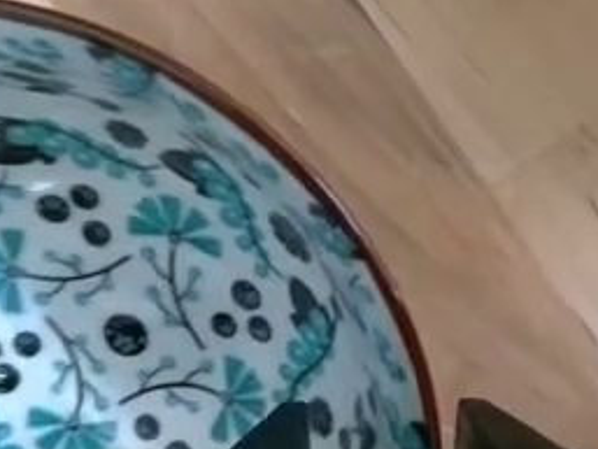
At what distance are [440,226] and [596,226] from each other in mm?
29

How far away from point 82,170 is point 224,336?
39 mm

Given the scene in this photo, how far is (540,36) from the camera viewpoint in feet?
0.432

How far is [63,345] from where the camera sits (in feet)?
0.485

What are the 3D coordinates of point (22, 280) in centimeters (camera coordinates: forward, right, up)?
(14.4, -5.3, -1.1)

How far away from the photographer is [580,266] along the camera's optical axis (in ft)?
0.463

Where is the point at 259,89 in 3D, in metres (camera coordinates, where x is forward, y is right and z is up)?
(0.141, -0.007, 0.024)

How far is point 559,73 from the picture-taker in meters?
0.133

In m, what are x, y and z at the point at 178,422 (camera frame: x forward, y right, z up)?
(0.148, -0.024, -0.040)

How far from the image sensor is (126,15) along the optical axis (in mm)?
141

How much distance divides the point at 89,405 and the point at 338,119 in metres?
0.074

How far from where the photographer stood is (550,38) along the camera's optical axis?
0.131 m

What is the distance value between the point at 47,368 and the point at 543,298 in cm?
9.8

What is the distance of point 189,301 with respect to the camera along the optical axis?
0.143 metres

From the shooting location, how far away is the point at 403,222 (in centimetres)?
14.4

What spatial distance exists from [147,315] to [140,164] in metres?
0.033

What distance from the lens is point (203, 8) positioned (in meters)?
0.139

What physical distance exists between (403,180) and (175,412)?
0.064 meters
